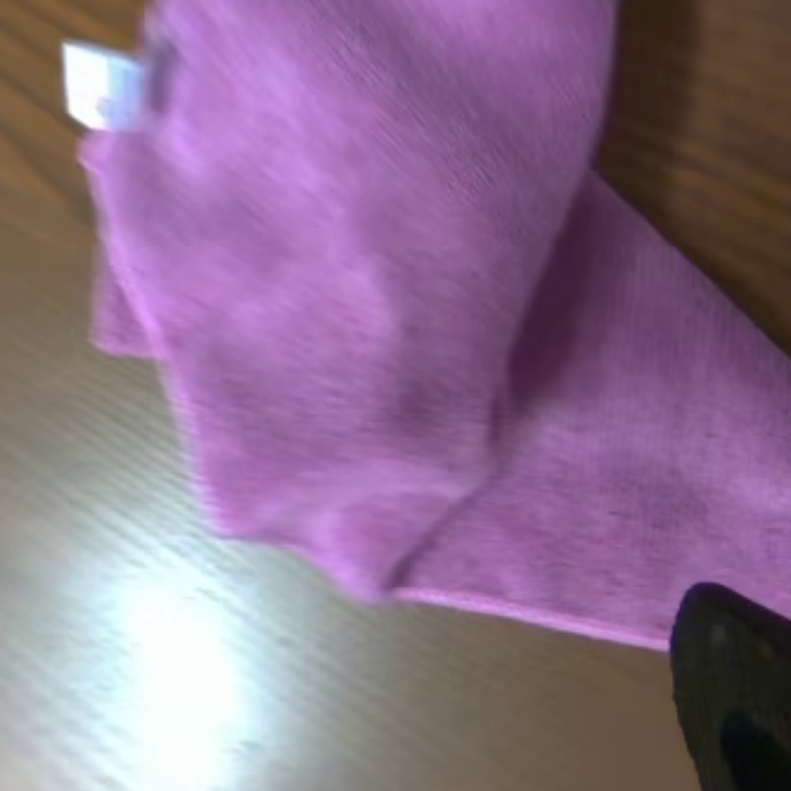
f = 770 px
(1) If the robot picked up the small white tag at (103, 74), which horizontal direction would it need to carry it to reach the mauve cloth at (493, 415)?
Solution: Right.
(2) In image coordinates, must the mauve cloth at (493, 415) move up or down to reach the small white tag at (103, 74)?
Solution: Up.
